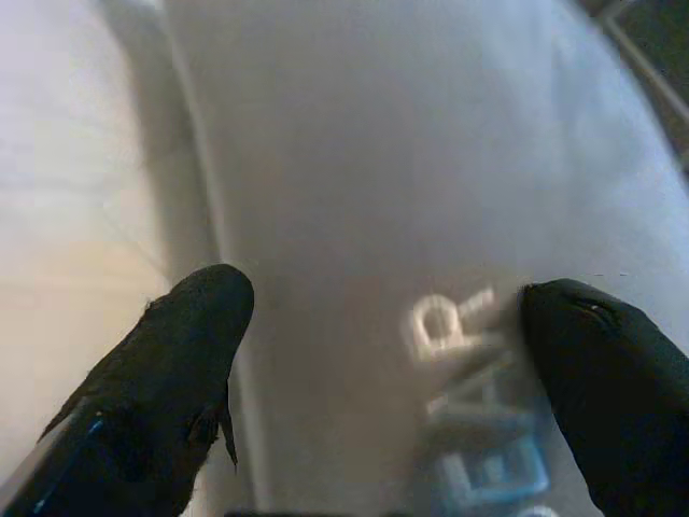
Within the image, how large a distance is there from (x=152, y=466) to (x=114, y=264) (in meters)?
0.118

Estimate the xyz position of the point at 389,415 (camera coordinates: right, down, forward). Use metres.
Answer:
(0.009, 0.034, 0.097)

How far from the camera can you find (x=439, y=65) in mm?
132

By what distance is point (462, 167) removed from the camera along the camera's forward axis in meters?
0.118

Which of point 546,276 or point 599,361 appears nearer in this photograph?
point 599,361

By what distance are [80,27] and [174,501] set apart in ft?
0.727

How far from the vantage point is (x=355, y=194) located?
0.114m

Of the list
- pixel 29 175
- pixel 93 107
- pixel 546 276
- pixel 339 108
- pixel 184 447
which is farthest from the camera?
pixel 93 107

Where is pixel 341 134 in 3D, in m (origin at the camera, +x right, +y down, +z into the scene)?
(-0.002, -0.034, 0.122)

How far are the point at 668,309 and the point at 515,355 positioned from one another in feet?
0.146

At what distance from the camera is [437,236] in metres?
0.108

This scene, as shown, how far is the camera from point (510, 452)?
89 millimetres

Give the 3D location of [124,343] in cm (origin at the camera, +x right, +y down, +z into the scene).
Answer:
(-3.4, 1.3, 6.7)

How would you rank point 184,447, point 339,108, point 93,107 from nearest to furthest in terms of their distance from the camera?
point 184,447 → point 339,108 → point 93,107

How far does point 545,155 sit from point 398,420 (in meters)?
0.083

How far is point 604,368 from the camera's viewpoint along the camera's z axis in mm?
71

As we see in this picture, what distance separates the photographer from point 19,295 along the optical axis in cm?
13.7

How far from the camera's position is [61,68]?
7.34 inches

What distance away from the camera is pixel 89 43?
0.665 ft

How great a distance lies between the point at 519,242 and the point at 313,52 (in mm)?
83

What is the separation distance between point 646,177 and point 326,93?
0.306ft

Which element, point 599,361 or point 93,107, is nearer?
point 599,361
